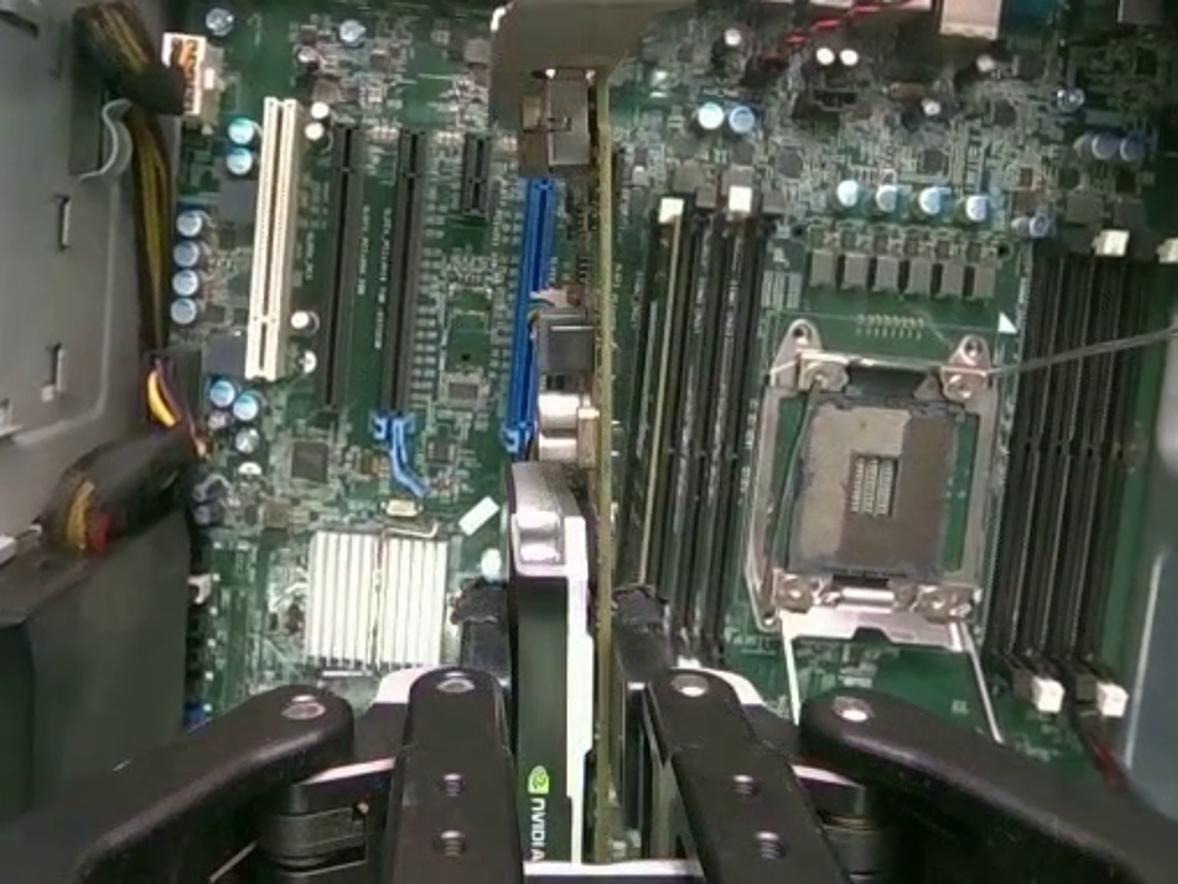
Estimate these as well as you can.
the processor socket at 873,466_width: 7.8 centimeters.
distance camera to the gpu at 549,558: 13.5 centimeters.
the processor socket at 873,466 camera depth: 29.6 centimeters.
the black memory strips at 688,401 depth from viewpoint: 29.3 centimeters.
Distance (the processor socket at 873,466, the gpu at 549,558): 19.8 centimeters.
